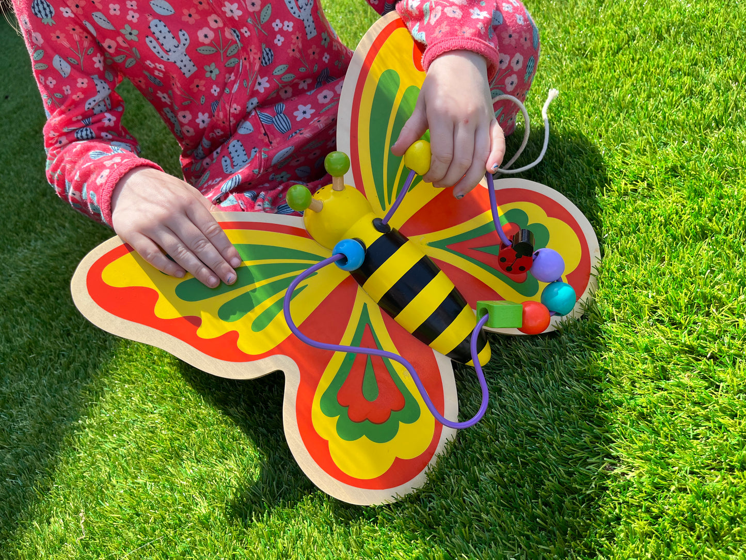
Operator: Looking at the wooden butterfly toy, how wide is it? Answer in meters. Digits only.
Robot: 0.374
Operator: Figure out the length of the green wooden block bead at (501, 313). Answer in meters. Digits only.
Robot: 0.035
